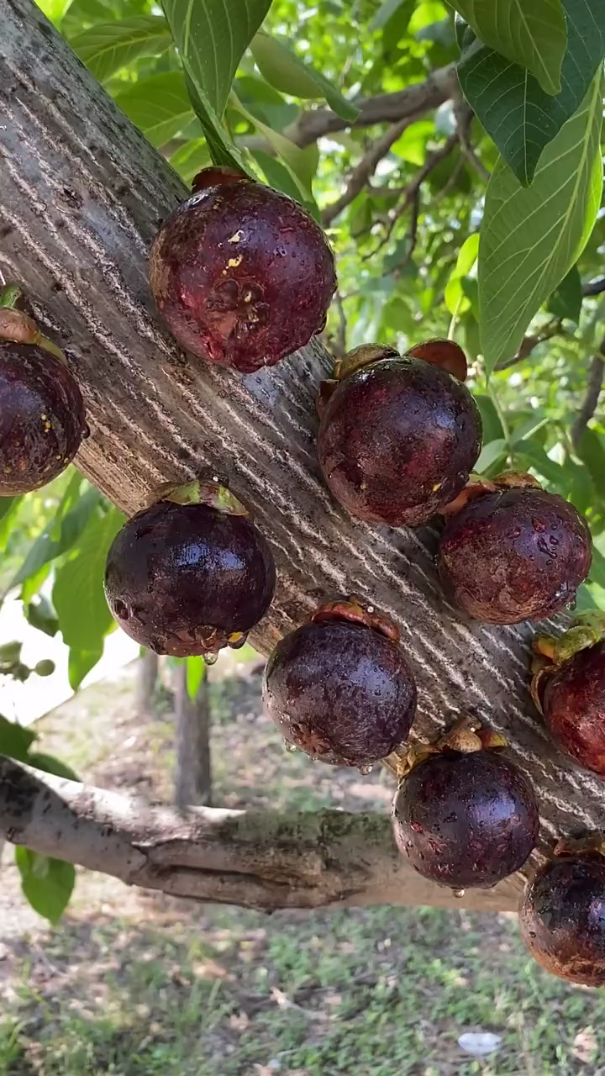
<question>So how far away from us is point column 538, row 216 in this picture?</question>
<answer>46.7 cm</answer>
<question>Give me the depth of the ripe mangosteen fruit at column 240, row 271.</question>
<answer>39.4 cm</answer>
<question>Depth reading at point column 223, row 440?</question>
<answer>44.4 cm</answer>
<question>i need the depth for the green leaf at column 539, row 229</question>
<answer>46.9 cm</answer>
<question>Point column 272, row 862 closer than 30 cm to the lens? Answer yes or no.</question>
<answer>no</answer>
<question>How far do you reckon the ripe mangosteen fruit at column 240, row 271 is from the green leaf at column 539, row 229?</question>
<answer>13.6 cm</answer>
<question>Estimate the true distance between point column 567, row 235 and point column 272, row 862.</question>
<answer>32.8 cm</answer>
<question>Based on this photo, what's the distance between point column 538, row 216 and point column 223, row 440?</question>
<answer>14.8 cm</answer>
